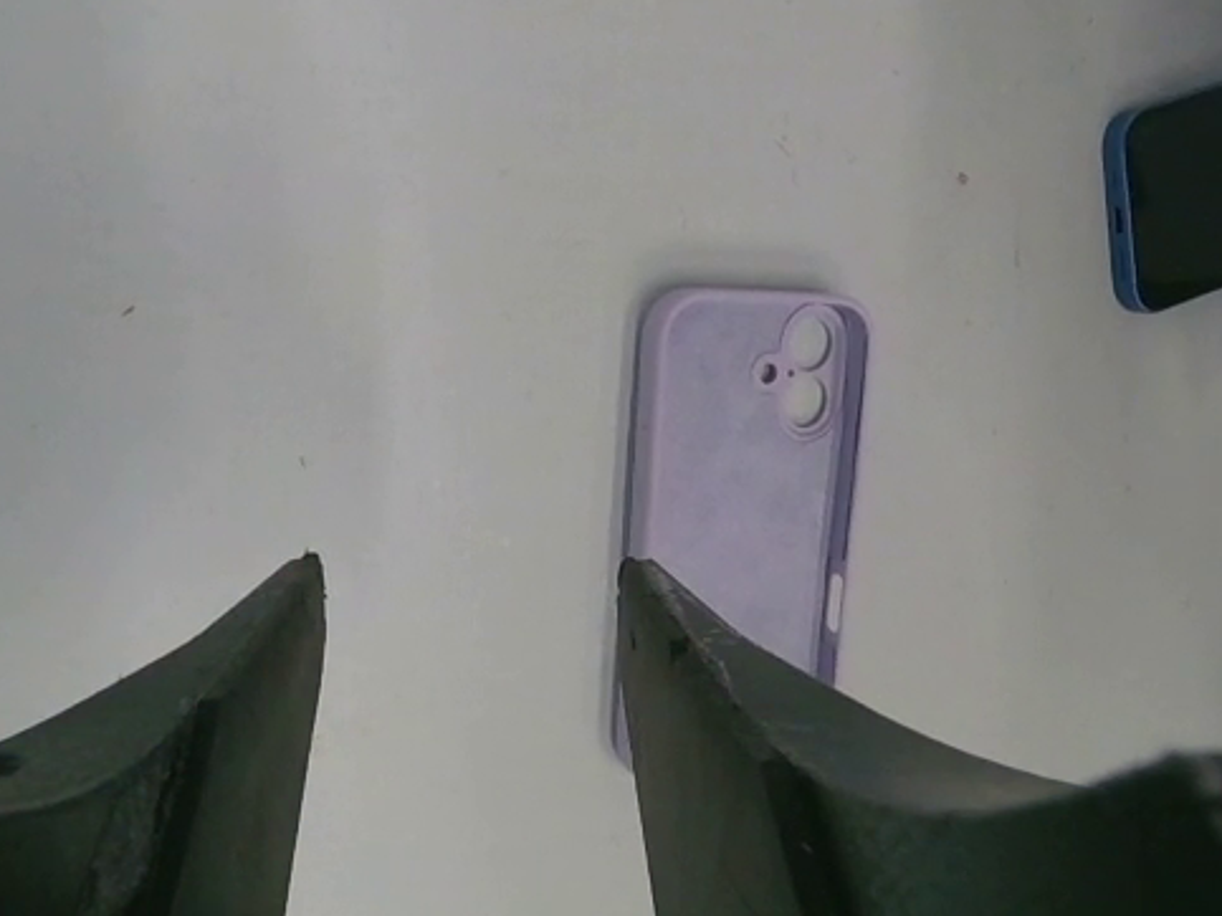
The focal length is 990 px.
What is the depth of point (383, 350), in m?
0.253
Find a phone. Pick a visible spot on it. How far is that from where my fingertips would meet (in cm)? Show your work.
Where the fingertips would meet: pixel (466, 568), depth: about 14.9 cm
Phone: pixel (1192, 163), depth: about 33.4 cm
Ahead = object depth - fingertip depth = 33.4 - 14.9 = 18.5 cm
Right of the fingertips: about 24.7 cm
Down from the fingertips: about -11.6 cm
Total distance = sqrt(ahead^2 + right^2 + down^2) = sqrt(18.5^2 + 24.7^2 + (-11.6)^2) = 33.0 cm
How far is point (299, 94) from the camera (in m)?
0.235
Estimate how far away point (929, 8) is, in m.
0.294
